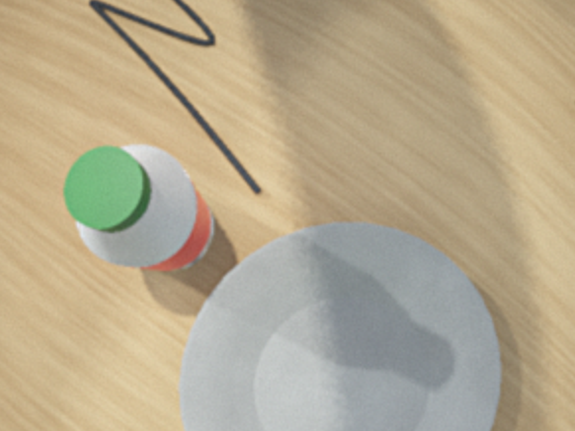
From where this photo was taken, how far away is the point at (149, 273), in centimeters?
25.3
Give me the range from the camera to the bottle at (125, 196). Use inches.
5.5
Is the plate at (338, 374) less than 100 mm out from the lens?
No
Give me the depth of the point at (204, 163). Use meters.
0.266
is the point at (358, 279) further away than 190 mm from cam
Yes
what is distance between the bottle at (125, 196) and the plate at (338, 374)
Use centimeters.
17.3
